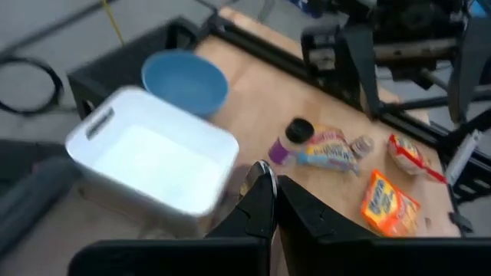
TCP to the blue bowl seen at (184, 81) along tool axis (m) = 0.40
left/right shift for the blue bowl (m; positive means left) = 0.13
